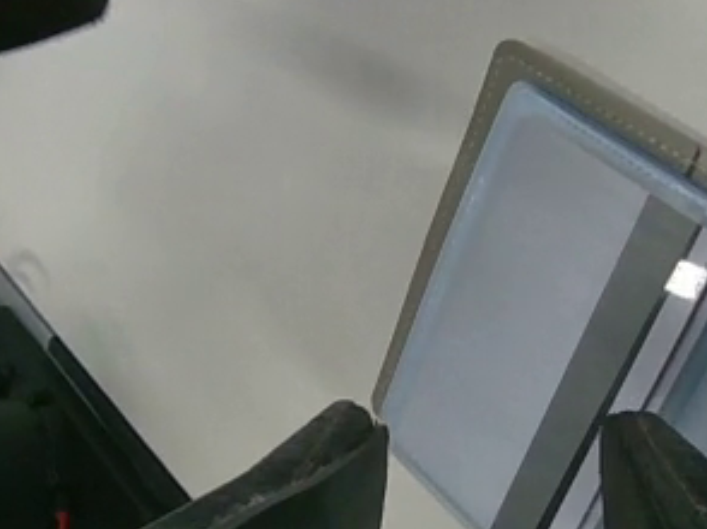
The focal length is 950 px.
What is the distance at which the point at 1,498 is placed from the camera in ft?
1.295

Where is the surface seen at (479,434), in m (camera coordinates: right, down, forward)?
(0.029, 0.038, 0.211)

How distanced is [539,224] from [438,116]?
0.052 metres

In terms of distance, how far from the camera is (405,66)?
24.8 centimetres

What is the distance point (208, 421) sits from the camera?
1.088ft

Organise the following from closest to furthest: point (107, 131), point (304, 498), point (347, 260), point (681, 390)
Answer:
point (304, 498) < point (681, 390) < point (347, 260) < point (107, 131)

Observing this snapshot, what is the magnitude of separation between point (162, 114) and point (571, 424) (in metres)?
0.221

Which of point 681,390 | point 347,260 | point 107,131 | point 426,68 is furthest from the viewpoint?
point 107,131

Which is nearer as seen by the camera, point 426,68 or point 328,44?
point 426,68

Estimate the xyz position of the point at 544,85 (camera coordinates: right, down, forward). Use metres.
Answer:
(0.043, -0.040, 0.208)

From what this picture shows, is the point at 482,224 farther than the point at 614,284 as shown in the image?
Yes

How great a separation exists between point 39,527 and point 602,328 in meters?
0.304

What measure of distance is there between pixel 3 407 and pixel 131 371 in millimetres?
71

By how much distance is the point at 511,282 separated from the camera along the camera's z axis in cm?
20.4

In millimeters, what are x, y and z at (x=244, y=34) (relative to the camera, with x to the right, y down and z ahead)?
(-33, -72, 312)

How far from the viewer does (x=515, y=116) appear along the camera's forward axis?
20.5cm

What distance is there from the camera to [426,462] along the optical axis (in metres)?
0.226

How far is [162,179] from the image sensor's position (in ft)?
1.177

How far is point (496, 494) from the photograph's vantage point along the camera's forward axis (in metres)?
0.207

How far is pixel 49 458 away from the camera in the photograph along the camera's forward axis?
1.341ft

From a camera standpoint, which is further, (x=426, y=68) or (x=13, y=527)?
(x=13, y=527)

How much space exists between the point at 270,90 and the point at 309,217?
0.045m

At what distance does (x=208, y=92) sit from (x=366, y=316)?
11.3cm
